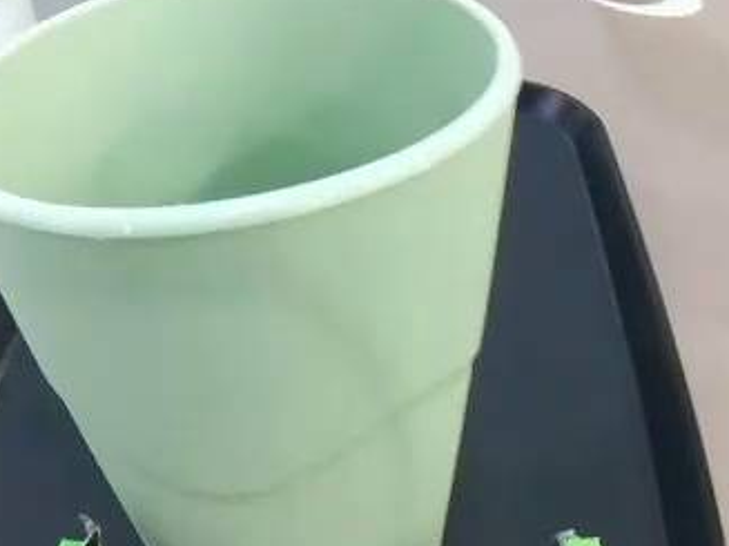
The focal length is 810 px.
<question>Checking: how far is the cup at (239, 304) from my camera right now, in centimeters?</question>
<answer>9.1 centimeters.</answer>
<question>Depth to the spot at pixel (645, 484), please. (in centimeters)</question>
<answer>23.5 centimeters.</answer>
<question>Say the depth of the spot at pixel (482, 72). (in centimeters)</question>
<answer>12.0 centimeters.</answer>
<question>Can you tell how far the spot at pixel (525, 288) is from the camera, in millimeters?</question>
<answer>311 millimeters.</answer>
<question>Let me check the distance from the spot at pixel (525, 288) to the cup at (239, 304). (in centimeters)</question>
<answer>23.4 centimeters.</answer>
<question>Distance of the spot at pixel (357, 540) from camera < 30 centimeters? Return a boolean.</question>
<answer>True</answer>
